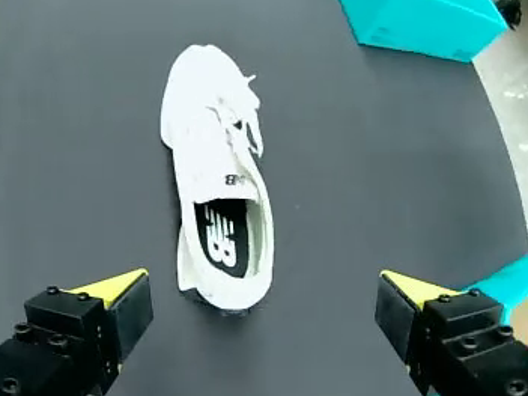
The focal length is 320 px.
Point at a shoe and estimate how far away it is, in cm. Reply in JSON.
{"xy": [209, 106], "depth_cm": 29.7}
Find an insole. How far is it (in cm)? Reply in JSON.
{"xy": [220, 219], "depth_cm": 30.5}
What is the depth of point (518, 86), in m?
2.030
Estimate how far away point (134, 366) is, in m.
0.260
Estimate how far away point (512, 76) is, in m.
2.047
